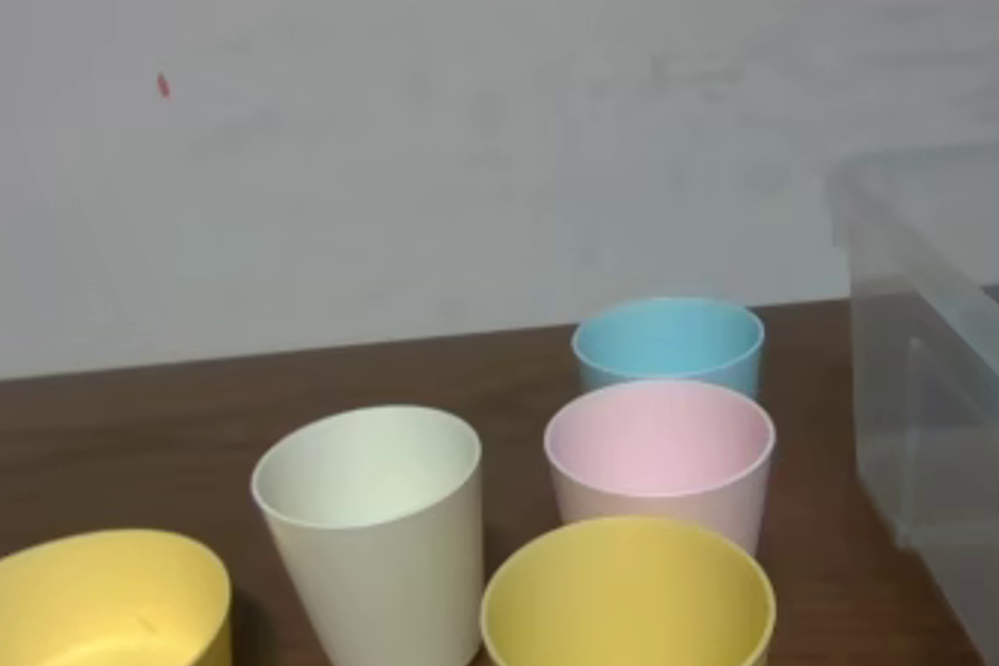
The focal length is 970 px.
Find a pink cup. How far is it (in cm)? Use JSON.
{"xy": [658, 444], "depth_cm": 35.7}
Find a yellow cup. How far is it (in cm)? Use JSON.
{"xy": [631, 602], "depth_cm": 29.3}
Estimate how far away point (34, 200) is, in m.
0.563
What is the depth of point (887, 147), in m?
0.562
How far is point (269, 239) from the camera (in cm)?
58.0
